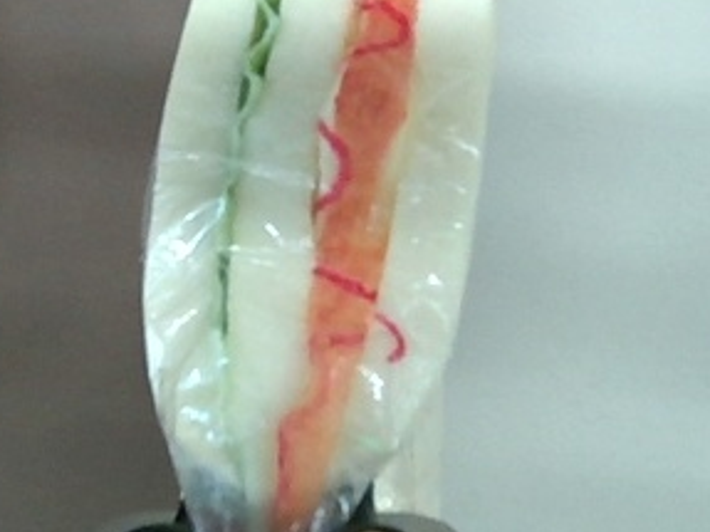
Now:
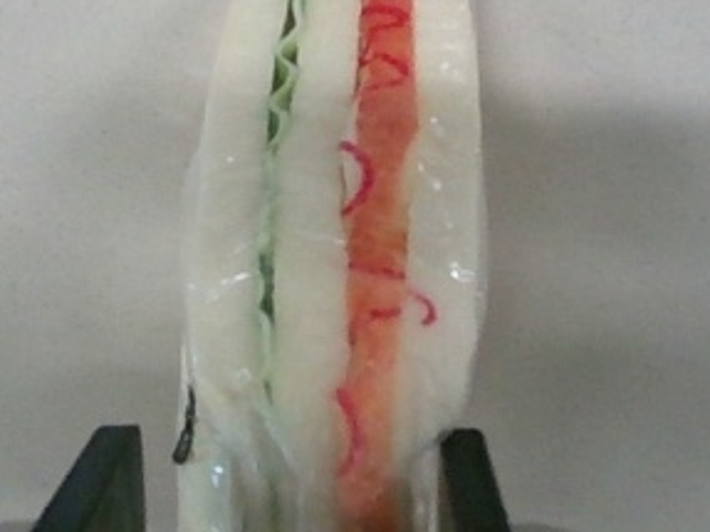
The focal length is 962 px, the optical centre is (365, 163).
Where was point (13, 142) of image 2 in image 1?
[551, 207]
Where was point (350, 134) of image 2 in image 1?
moved
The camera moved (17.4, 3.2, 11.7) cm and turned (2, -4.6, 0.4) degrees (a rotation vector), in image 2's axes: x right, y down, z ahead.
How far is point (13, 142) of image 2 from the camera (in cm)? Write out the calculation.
Same point in image 1: (551, 207)
Lens distortion: small
Corrected for the turn = (551, 207) rotated by (-2, 4.6, -0.4) degrees = (634, 240)
Disparity in x = 634 − 13 = 621 px
Pixels from centre = 634 − 365 = 269 px
Depth = (focal length × move right − pixels from centre × move ahead) / disparity = (962 × 17.4 − 269 × 11.7) / 621 = (16738.8 − 3147.3) / 621 = 13591.5 / 621 = 21.9 cm
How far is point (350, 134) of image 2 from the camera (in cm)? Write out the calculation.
Same point in image 1: it moved, so can't triangulate
Depth ≈ 15.9 cm
